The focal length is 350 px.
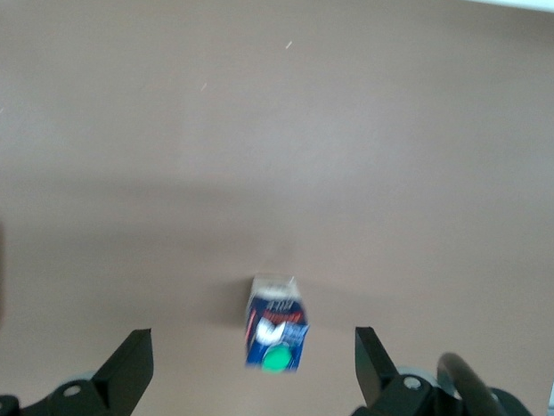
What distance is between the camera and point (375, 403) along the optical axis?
0.095m

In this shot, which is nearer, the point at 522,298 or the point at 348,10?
the point at 348,10

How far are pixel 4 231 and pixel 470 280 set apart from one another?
82.9cm

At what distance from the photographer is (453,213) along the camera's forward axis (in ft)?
2.036

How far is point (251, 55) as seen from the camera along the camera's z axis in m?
0.563

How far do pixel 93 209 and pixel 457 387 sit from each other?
23.67 inches

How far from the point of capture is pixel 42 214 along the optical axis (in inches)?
22.59

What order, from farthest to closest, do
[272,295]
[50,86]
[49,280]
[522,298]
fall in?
[522,298] → [49,280] → [50,86] → [272,295]

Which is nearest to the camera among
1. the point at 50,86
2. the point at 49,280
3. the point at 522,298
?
the point at 50,86

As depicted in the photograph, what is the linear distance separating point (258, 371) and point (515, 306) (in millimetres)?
503

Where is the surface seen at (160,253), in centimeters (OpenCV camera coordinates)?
(-20.1, 7.9, 59.6)

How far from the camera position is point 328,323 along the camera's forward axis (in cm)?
63.3

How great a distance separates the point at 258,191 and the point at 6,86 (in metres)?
0.435

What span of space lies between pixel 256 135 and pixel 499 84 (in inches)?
16.96

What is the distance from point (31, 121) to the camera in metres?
0.554

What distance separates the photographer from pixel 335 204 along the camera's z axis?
60.4cm

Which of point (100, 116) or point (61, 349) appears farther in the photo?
point (61, 349)

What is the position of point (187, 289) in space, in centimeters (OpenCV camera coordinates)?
(-15.8, 14.3, 60.7)

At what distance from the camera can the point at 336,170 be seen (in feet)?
1.957

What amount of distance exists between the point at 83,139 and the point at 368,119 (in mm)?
477

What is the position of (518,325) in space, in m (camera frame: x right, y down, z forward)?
(0.466, 0.227, 0.658)

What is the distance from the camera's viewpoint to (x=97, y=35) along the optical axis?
54.3 cm
